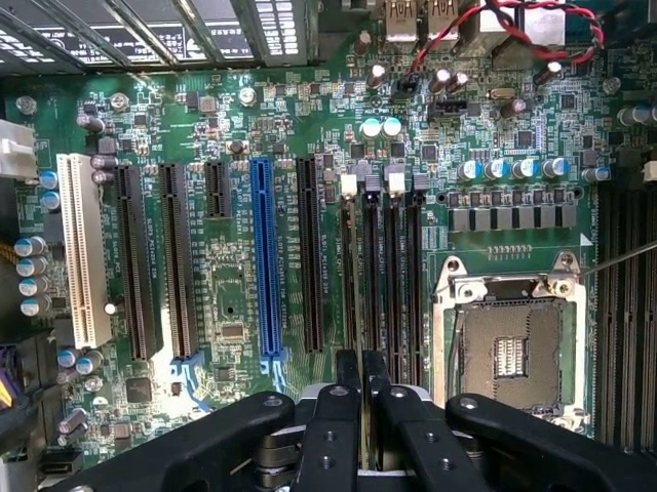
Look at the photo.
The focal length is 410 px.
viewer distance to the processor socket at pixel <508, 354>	0.198 metres.
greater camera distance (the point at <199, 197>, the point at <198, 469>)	The point at <199, 197>.
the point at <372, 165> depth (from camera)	0.190 metres.
